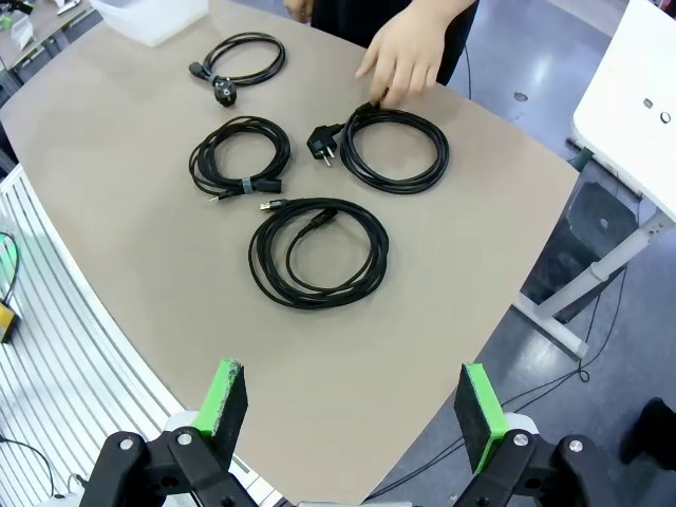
**Which object, the spot at (x=278, y=247) or the spot at (x=367, y=464), has more distance to the camera?**
the spot at (x=278, y=247)

**Which object, the spot at (x=155, y=181) or the spot at (x=433, y=263), has more distance to the camera?**
the spot at (x=155, y=181)

**Which object, the spot at (x=74, y=296) or the spot at (x=609, y=385), has more distance to the camera?**
the spot at (x=609, y=385)

